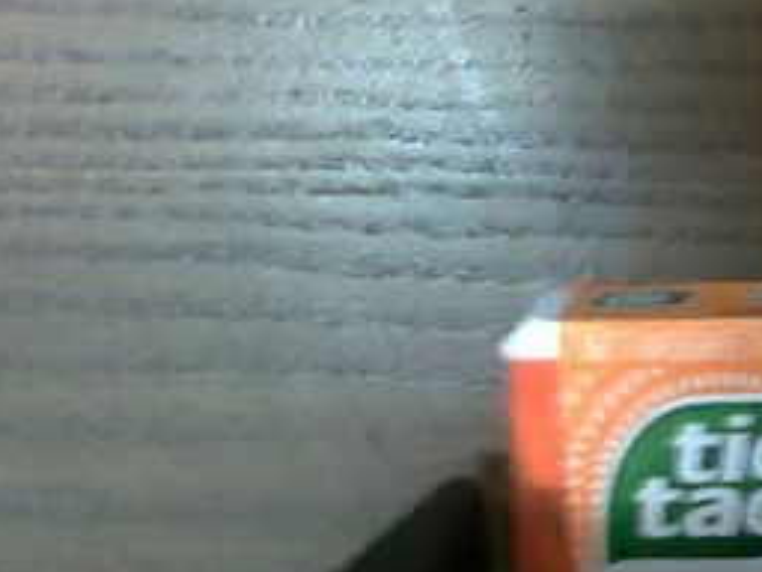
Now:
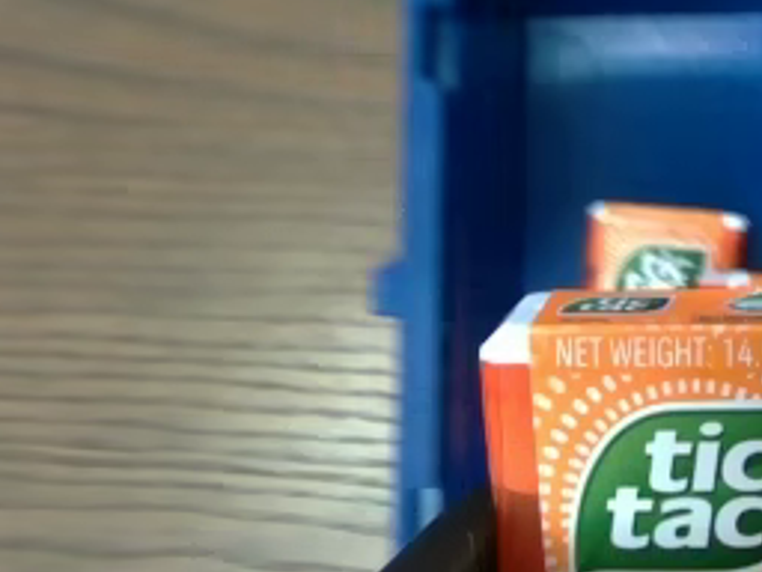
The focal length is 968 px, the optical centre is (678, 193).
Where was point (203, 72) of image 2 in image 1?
out of view
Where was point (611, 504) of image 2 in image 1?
moved
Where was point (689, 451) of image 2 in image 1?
moved
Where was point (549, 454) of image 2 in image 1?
moved
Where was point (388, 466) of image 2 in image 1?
out of view
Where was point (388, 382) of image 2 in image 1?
out of view
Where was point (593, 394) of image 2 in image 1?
moved
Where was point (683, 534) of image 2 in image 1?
moved
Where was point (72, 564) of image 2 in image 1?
out of view
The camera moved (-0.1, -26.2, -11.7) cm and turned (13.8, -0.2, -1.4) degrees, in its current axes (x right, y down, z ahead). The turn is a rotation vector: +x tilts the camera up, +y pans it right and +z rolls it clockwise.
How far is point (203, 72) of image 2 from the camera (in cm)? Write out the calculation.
Same point in image 1: out of view, so can't triangulate
Estimated depth ≈ 25.5 cm
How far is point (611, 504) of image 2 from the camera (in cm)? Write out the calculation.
Same point in image 1: it moved, so can't triangulate
Estimated depth ≈ 7.8 cm
